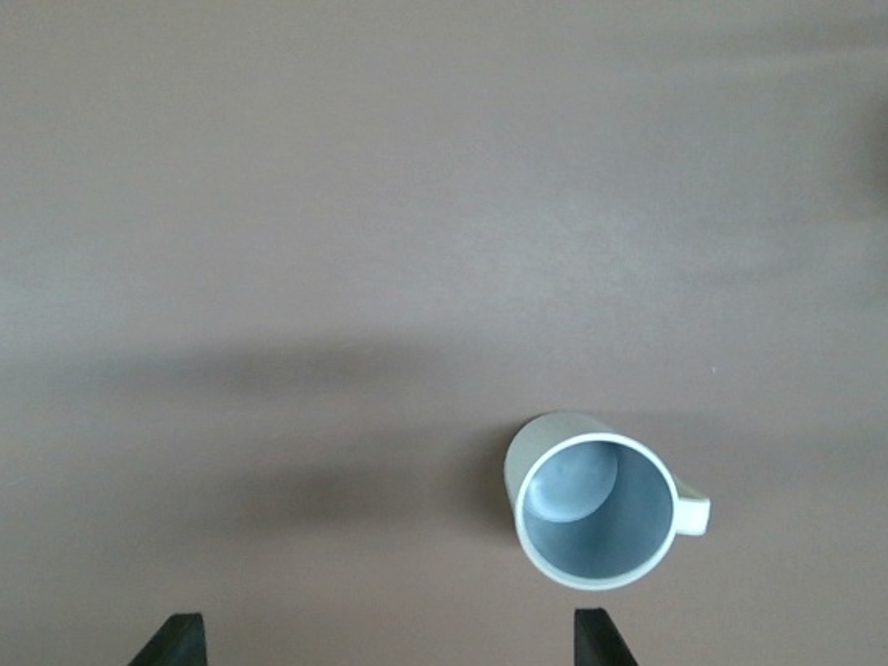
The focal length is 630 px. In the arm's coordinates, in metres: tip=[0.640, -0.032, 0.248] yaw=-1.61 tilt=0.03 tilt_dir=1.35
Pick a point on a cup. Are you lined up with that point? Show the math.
Cup: at (592, 504)
Spot straight below the gripper: (424, 443)
Gap right in the image ≈ 0.107 m
Gap up in the image ≈ -0.039 m
Image right, in the arm's axes = (cos(yaw), sin(yaw)) = (cos(-1.61), sin(-1.61)) = (-0.039, -0.999)
Image up, in the arm's axes = (-sin(yaw), cos(yaw)) = (0.999, -0.039)
Move = gap right × image right + gap up × image up = 0.107 × (-0.039, -0.999) + (-0.039) × (0.999, -0.039) = (-0.043, -0.105) m
Target = tip + move = (0.640, -0.032) + (-0.043, -0.105) = (0.597, -0.137) m
Distance to move = √((-0.043)² + (-0.105)²) = 0.113 m
Lined up (within 0.02 m)? 0.113 ≥ 0.02, so no
